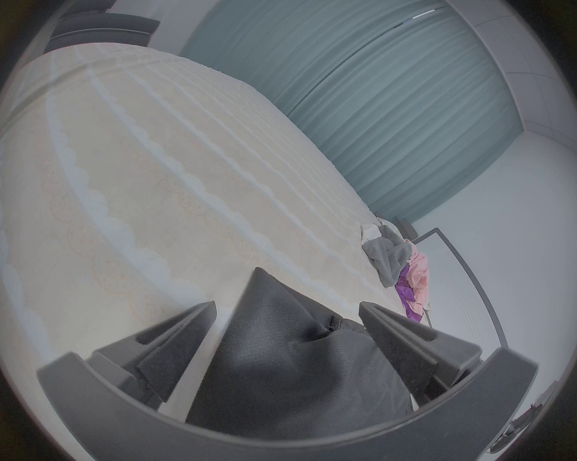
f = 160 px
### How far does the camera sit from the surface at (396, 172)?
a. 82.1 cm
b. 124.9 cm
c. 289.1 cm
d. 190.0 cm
b

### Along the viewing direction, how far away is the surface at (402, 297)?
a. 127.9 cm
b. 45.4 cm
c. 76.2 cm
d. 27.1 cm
b

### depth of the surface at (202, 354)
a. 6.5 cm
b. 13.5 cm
a

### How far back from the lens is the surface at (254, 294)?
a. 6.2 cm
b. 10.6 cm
b

